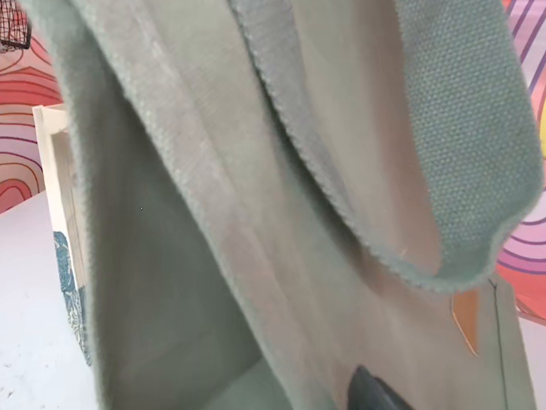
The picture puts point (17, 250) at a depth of 561 millimetres.
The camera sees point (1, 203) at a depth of 654 millimetres.
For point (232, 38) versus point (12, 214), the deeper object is point (12, 214).
